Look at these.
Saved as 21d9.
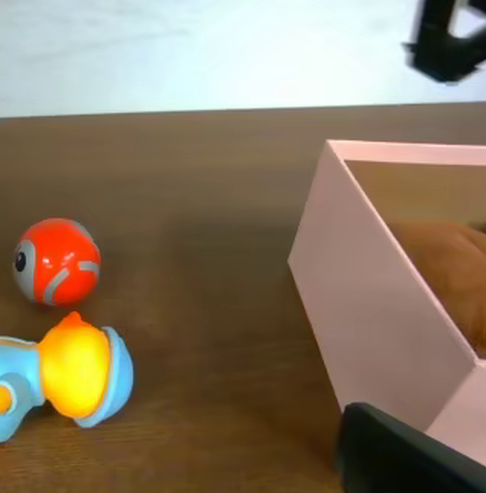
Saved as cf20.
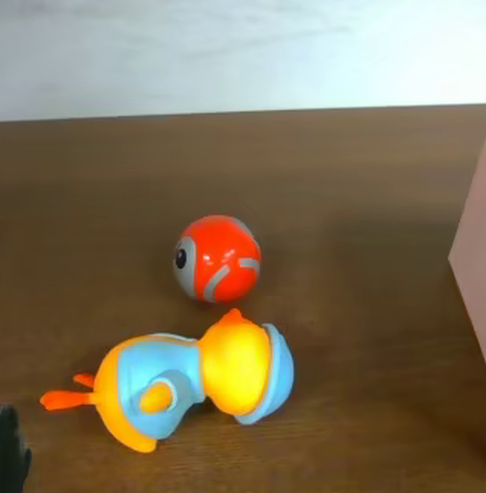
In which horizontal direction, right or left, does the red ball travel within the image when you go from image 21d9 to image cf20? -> right
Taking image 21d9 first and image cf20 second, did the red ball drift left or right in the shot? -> right
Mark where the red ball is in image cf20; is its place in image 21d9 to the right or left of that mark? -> left
